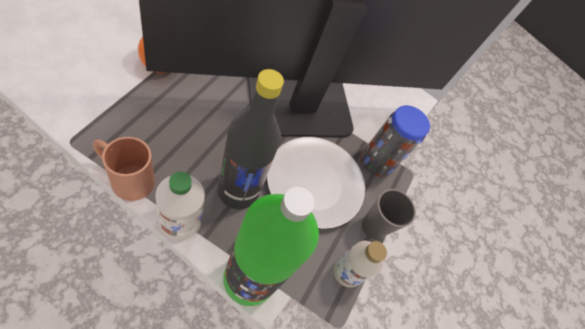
I want to know how far the surface at [142, 70] is from the camera. (in cm)
78.2 cm.
how far is it the plate near [320, 177] to the bottle near [251, 145]
(in cm)
26.6 cm.
Work out how far the jar near [395, 140] is from the camera's viewpoint. (in cm)
68.8 cm.
How much deeper does the surface at [549, 243] sit in the image than the bottle near [251, 145], in cm?
145.3 cm.
How much extra distance from the camera does the surface at [72, 247] have compared with the surface at [126, 171], in cm?
75.0 cm.
How far apart, point to point, are the surface at [446, 3] and the jar near [395, 140], in cm?
24.1 cm.
Depth reading at the surface at [465, 123], in cm?
225.4 cm.
How far does the plate near [320, 177] lie from the point of view of this shot, in cm?
75.5 cm.
